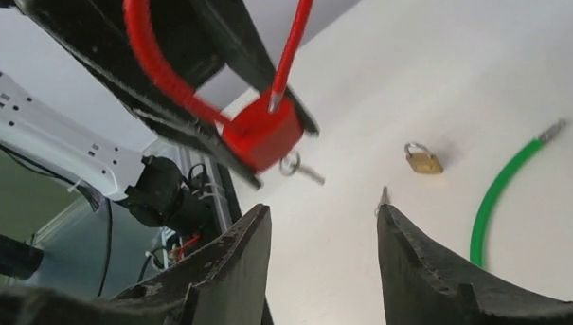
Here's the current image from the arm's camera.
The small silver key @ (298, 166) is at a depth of 62.3 cm.
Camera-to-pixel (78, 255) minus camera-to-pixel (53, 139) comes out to 34.8 cm.
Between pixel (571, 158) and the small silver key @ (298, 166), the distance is 35.9 cm.
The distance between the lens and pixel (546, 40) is 48.8 cm.
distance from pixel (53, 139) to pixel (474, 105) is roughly 51.5 cm
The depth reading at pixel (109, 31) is 17.8 cm.
